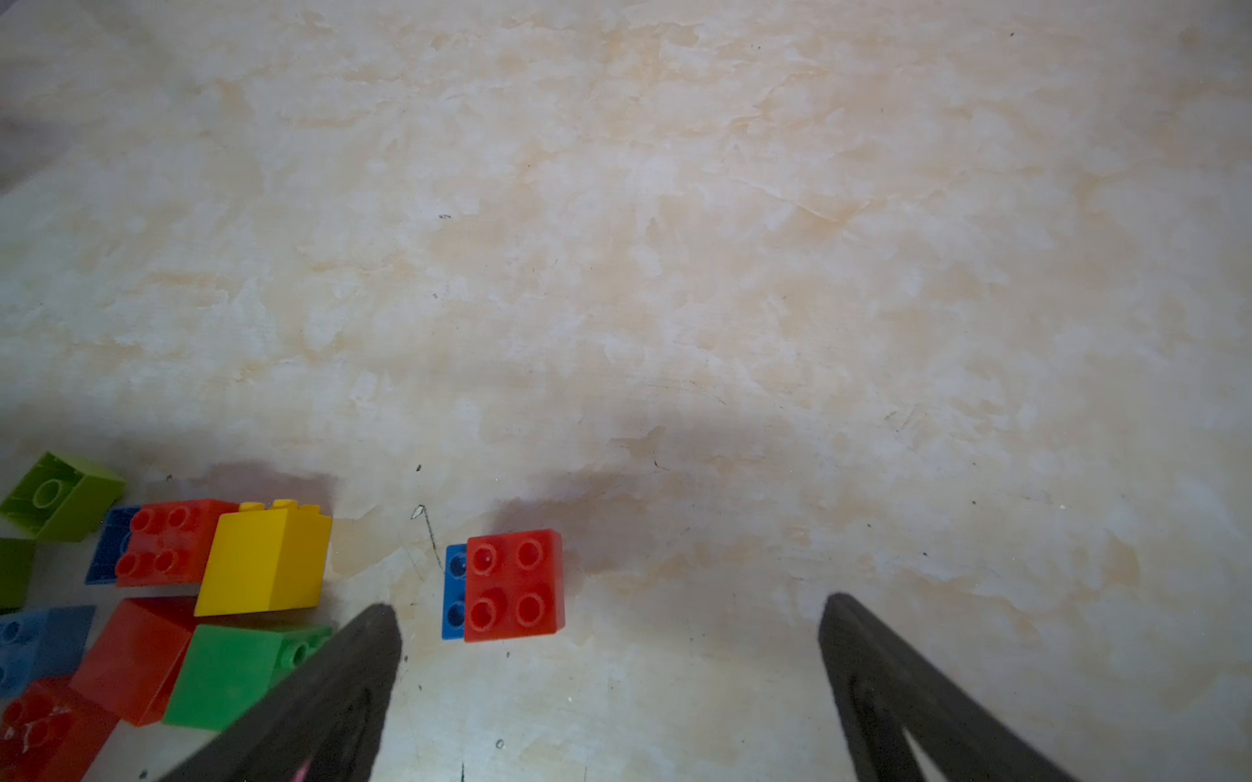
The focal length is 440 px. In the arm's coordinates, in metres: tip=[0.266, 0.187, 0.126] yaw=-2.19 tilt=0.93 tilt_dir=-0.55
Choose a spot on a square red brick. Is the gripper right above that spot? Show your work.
Square red brick: pixel (516, 585)
Going straight down, the gripper lands at: (635, 618)
Error right in the image ≈ -0.039 m
Error up in the image ≈ 0.010 m
Image right, in the arm's axes = (cos(yaw), sin(yaw)) = (cos(-2.19), sin(-2.19)) = (-0.580, -0.814)
Image up, in the arm's axes = (-sin(yaw), cos(yaw)) = (0.814, -0.580)
Move = error right × image right + error up × image up = -0.039 × (-0.580, -0.814) + 0.010 × (0.814, -0.580) = (0.031, 0.026) m
Target = tip + move = (0.266, 0.187) + (0.031, 0.026) = (0.297, 0.213) m
Distance to move = √(0.031² + 0.026²) = 0.040 m
Lined up (within 0.02 m)? 0.040 ≥ 0.02, so no
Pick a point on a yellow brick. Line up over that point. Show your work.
Yellow brick: pixel (265, 565)
Going straight down, the gripper lands at: (635, 618)
Error right in the image ≈ -0.156 m
Error up in the image ≈ 0.017 m
Image right, in the arm's axes = (cos(yaw), sin(yaw)) = (cos(-2.19), sin(-2.19)) = (-0.580, -0.814)
Image up, in the arm's axes = (-sin(yaw), cos(yaw)) = (0.814, -0.580)
Move = error right × image right + error up × image up = -0.156 × (-0.580, -0.814) + 0.017 × (0.814, -0.580) = (0.104, 0.117) m
Target = tip + move = (0.266, 0.187) + (0.104, 0.117) = (0.370, 0.304) m
Distance to move = √(0.104² + 0.117²) = 0.157 m
Already lined up (within 0.02 m)? 0.157 ≥ 0.02, so no
